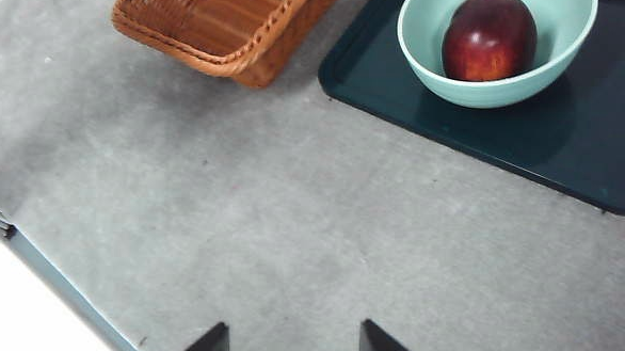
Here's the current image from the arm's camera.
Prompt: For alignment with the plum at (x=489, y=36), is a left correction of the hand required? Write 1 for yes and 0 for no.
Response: 0

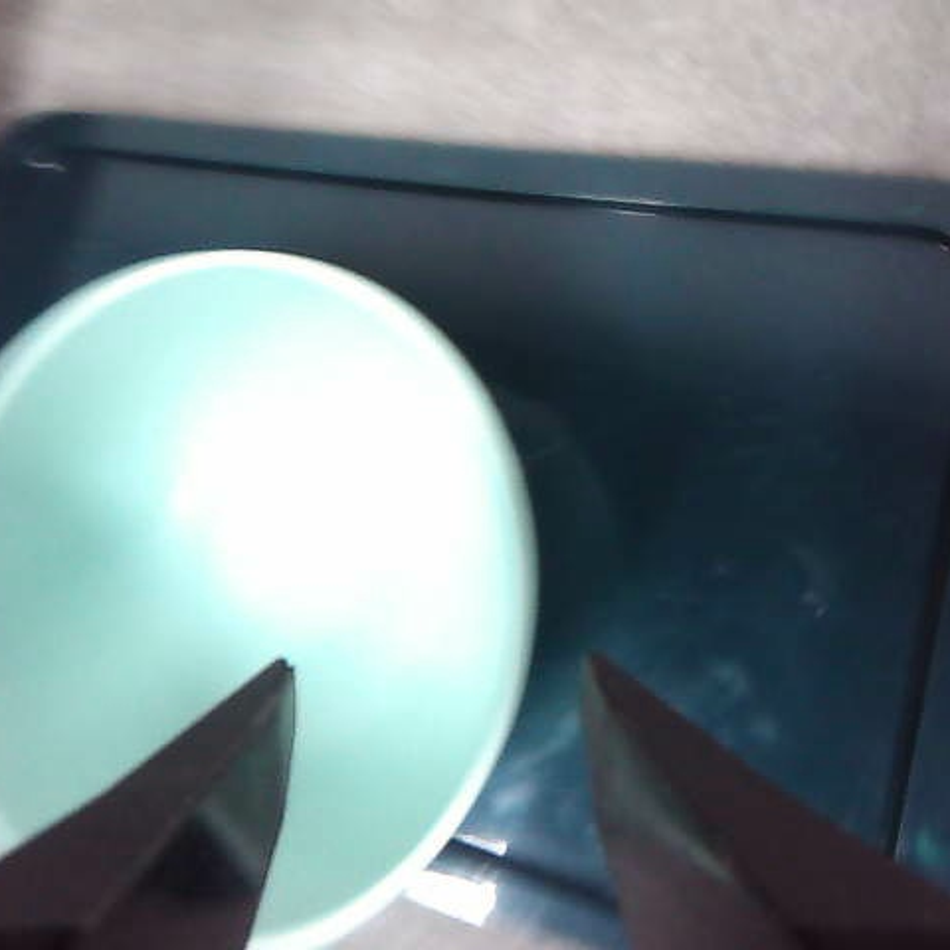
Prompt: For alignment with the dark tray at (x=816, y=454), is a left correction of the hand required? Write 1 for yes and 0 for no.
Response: 0

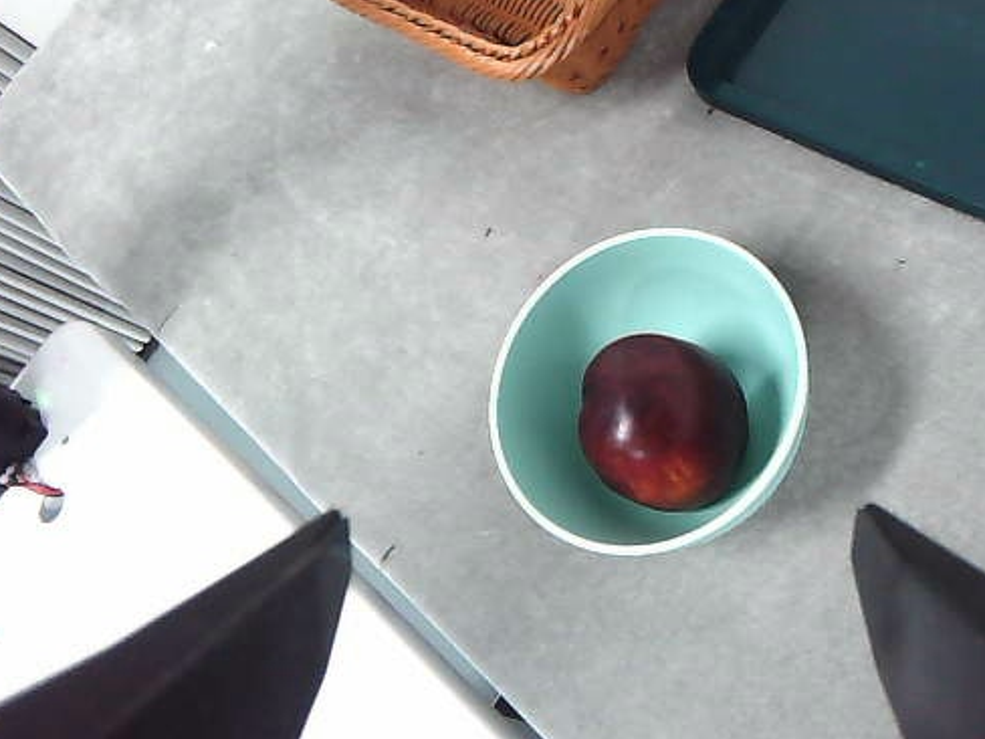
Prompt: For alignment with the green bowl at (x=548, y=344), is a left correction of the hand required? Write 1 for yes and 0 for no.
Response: 1

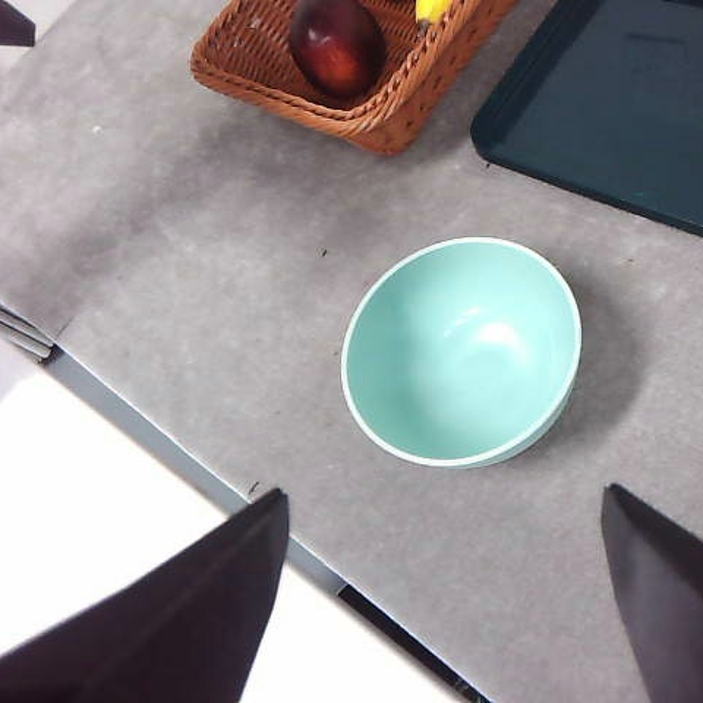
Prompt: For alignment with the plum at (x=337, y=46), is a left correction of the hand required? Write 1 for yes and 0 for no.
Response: 1

